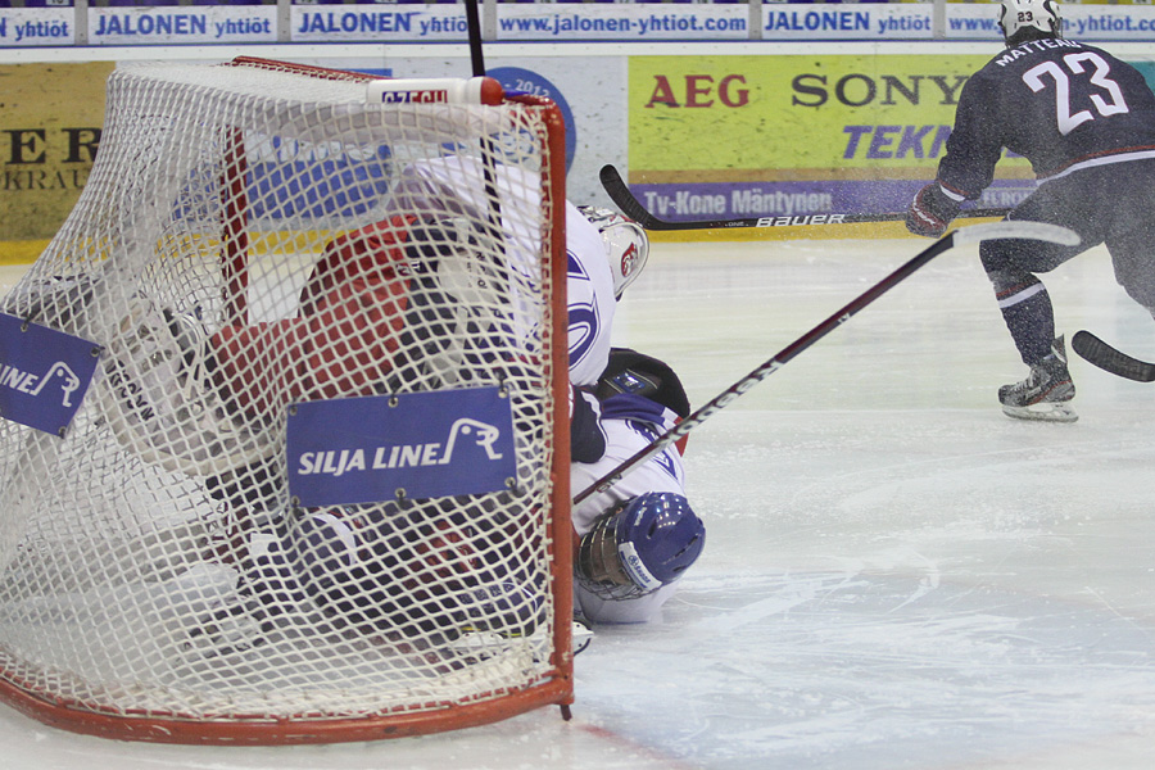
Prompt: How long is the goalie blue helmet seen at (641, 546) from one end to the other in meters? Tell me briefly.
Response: 0.29 m.

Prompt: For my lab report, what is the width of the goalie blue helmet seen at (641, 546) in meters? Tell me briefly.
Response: About 0.19 m, judging by the image.

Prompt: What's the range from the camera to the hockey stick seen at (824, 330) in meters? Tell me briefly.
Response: Its depth is about 4.38 m.

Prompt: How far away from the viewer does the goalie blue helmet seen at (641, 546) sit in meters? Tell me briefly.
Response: It's about 4.45 m away.

